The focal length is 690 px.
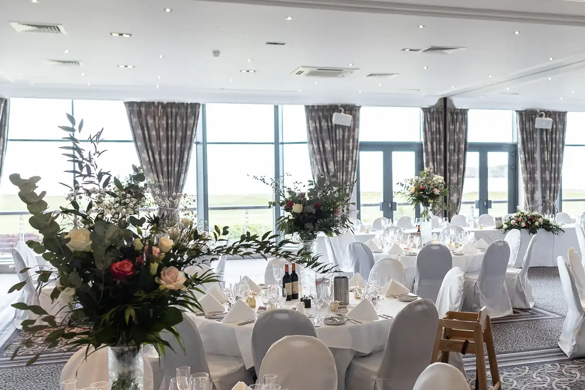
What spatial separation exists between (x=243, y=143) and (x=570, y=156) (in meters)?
8.32

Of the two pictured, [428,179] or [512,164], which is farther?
[512,164]

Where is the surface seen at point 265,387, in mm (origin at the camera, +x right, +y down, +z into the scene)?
(-101, 734, 2617)

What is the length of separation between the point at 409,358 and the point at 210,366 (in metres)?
1.45

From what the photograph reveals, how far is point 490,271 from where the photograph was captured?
8.26 m

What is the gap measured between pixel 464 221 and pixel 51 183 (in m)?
8.54

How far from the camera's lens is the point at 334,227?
6684 mm

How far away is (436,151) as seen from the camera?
51.2 ft

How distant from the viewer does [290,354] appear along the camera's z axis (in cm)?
341

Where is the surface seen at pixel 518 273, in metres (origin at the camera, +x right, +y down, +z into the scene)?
(2.97, 1.03, 8.79)

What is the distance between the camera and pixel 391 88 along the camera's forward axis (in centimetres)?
1377

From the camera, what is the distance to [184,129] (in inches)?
568

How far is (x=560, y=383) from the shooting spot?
5.76 metres

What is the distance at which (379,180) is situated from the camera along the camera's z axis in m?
15.9

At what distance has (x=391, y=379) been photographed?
4382 millimetres

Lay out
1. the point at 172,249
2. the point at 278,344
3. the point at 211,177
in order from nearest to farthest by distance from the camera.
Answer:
the point at 172,249, the point at 278,344, the point at 211,177

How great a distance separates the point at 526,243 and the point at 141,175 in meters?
10.1

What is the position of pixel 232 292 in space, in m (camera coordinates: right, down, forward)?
(-0.49, 0.80, 5.70)

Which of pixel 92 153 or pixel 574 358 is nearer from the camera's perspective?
pixel 92 153

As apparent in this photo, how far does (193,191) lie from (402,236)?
632 centimetres

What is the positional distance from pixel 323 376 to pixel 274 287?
227 cm

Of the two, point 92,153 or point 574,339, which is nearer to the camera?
point 92,153

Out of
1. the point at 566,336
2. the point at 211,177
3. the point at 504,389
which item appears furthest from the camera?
the point at 211,177
